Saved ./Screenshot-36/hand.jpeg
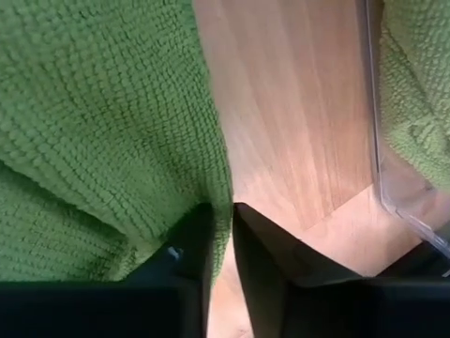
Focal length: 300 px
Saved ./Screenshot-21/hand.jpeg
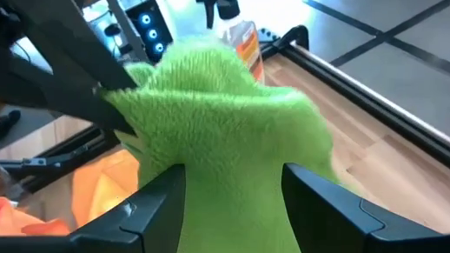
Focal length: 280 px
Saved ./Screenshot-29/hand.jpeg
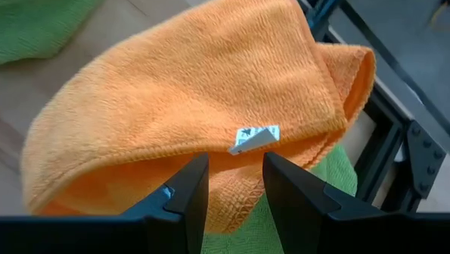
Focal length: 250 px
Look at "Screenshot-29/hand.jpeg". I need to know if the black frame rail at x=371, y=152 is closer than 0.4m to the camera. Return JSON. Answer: {"value": true}
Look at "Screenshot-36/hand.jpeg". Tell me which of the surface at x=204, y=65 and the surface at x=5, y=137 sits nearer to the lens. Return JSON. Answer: {"value": "surface at x=5, y=137"}
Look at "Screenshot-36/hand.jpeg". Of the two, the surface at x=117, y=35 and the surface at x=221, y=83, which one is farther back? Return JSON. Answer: {"value": "surface at x=221, y=83"}
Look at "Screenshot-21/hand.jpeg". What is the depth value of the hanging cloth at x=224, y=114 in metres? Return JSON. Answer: {"value_m": 0.101}
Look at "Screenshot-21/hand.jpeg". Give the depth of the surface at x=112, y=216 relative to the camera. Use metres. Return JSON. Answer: {"value_m": 0.063}
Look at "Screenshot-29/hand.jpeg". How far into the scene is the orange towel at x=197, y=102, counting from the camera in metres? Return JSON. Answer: {"value_m": 0.139}
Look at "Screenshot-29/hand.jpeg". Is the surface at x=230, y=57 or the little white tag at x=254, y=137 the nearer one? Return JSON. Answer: {"value": "little white tag at x=254, y=137"}
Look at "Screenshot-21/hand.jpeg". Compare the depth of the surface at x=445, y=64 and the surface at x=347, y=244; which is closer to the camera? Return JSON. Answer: {"value": "surface at x=347, y=244"}
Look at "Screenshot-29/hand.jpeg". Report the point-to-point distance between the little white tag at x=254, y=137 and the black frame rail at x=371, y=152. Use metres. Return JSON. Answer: {"value_m": 0.199}
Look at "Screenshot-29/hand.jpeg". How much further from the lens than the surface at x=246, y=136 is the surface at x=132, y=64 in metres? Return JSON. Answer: {"value_m": 0.025}
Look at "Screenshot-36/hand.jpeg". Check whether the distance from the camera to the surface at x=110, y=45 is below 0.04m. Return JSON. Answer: {"value": false}
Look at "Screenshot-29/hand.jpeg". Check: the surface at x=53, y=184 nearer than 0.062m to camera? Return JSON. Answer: {"value": false}
